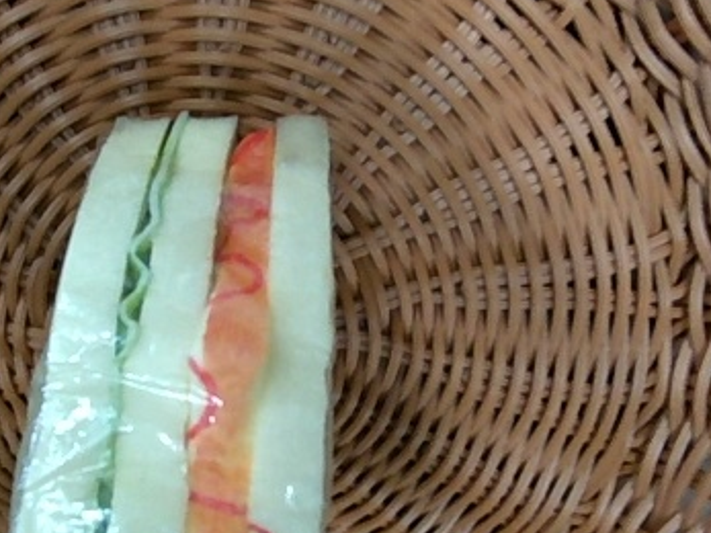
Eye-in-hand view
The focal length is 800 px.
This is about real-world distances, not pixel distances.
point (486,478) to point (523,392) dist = 2.4 cm
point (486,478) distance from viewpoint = 20.3 cm
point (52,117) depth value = 18.0 cm
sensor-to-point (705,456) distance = 19.1 cm
